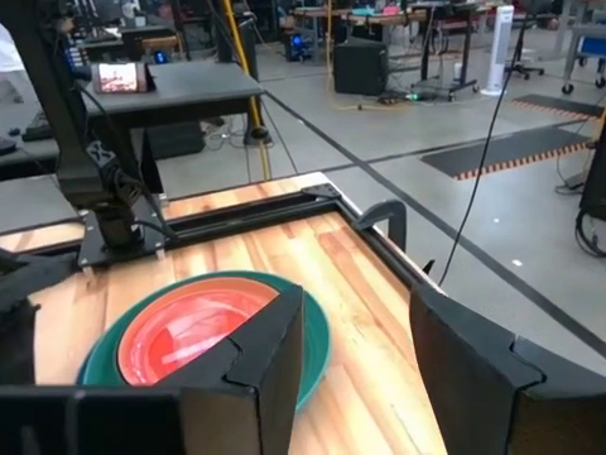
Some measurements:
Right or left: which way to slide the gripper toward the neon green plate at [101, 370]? left
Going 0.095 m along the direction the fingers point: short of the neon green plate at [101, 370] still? yes
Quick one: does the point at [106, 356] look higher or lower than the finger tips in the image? lower
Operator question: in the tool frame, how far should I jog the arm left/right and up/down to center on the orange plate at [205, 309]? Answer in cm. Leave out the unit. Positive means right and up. -15.6, -21.0
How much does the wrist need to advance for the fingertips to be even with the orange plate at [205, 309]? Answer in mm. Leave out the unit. 333
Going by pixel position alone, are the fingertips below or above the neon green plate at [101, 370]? above
